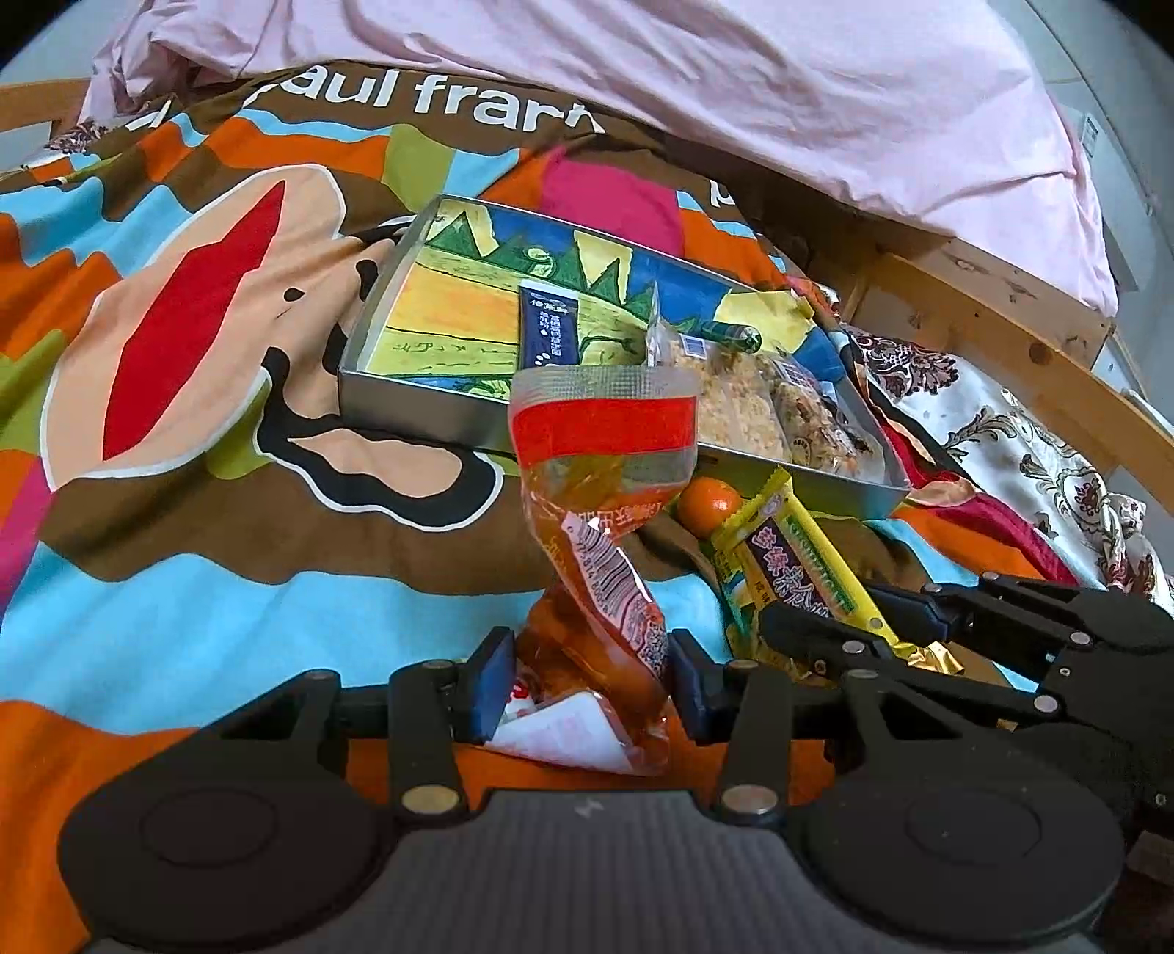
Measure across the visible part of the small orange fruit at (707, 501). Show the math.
True span: about 3.0 cm
Edges: (684, 526), (726, 483)
Apparent span = sqrt((726 - 684)^2 + (526 - 483)^2) = 60 px
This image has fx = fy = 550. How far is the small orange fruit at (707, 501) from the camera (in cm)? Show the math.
Depth = focal length * true span / apparent span = 550 * 3.0 / 60 = 27.5 cm
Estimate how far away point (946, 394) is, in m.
0.427
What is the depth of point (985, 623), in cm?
14.6
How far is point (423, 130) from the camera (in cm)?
39.4
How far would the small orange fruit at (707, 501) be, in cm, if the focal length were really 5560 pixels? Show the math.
Depth = focal length * true span / apparent span = 5560 * 3.0 / 60 = 278.0 cm
